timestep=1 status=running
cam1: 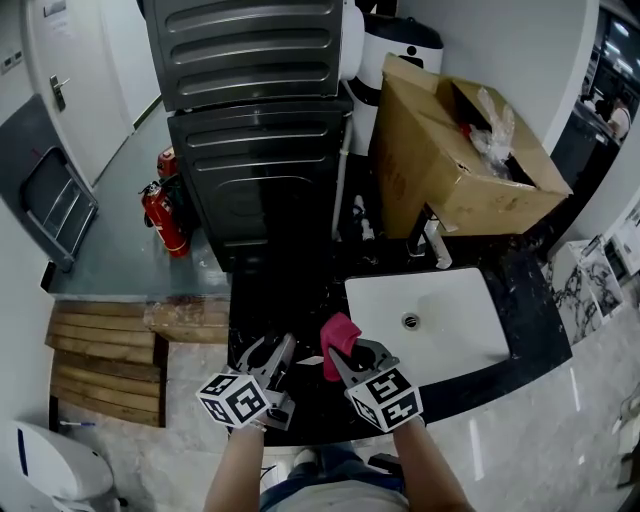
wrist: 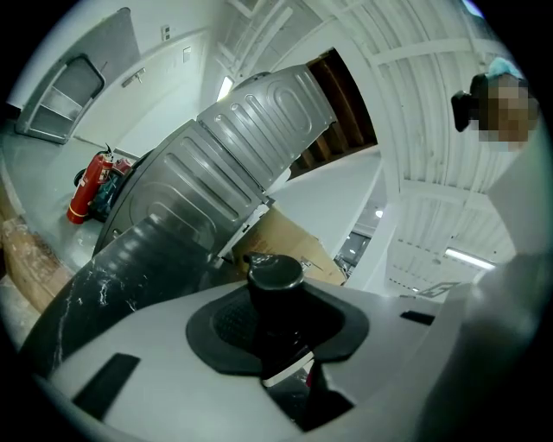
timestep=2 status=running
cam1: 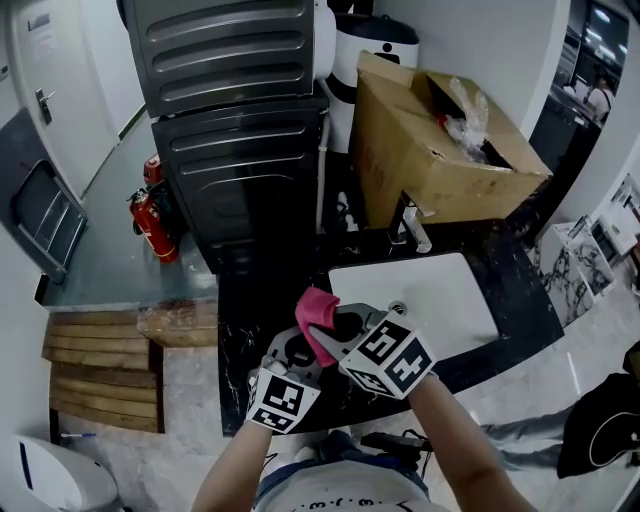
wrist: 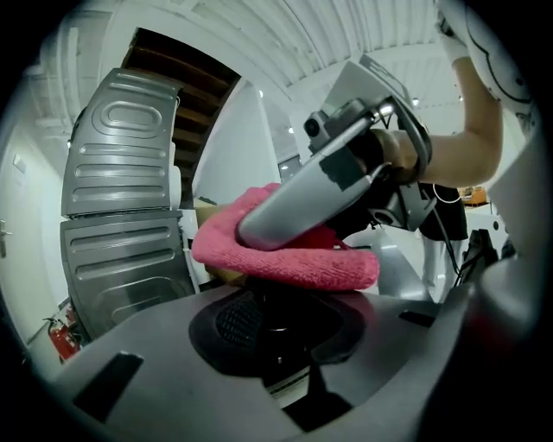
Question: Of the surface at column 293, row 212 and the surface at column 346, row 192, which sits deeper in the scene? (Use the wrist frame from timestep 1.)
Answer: the surface at column 293, row 212

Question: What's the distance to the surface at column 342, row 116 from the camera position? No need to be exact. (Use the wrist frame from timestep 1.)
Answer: about 1.3 m

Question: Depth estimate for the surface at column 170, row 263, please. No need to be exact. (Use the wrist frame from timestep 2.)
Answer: about 0.4 m

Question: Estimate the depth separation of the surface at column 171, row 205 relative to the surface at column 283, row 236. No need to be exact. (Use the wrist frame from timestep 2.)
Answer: about 0.4 m

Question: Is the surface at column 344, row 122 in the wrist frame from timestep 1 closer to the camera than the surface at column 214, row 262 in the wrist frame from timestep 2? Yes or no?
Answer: no

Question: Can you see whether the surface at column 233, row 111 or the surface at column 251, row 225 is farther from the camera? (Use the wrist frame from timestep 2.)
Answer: the surface at column 233, row 111

